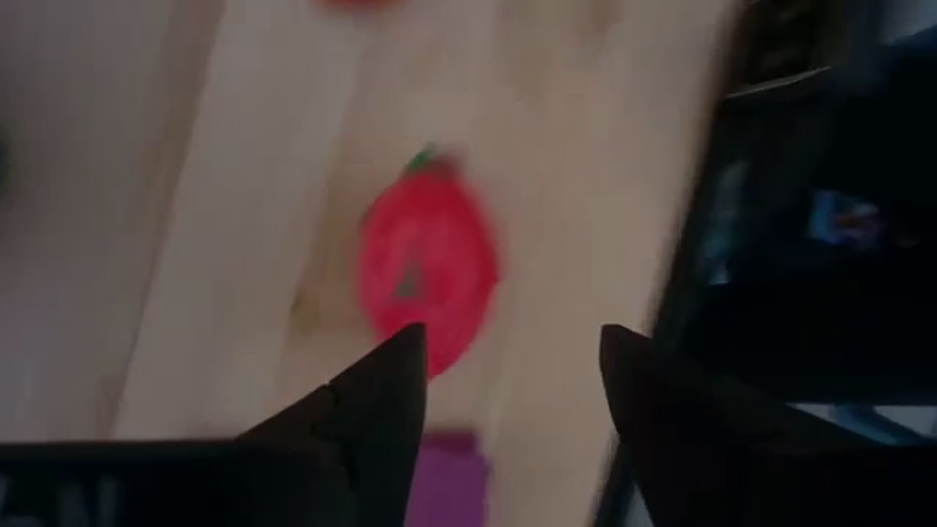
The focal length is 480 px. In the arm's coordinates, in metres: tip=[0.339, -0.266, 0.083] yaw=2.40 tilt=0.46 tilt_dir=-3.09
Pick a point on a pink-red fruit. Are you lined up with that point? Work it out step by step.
Pink-red fruit: at (426, 275)
Where the gripper would land: (457, 324)
Gap right in the picture ~ -0.010 m
Gap up in the picture ~ 0.015 m
Picture right, in the arm's axes = (cos(yaw), sin(yaw)) = (cos(2.40), sin(2.40)) = (-0.737, 0.675)
Picture up, in the arm's axes = (-sin(yaw), cos(yaw)) = (-0.675, -0.737)
Move = gap right * picture right + gap up * picture up = -0.010 * (-0.737, 0.675) + 0.015 * (-0.675, -0.737) = (-0.003, -0.018) m
New position = tip + move = (0.339, -0.266) + (-0.003, -0.018) = (0.336, -0.284) m
Length of the move = sqrt((-0.003)**2 + (-0.018)**2) = 0.018 m
Lined up (within 0.02 m)? 0.018 < 0.02, so yes
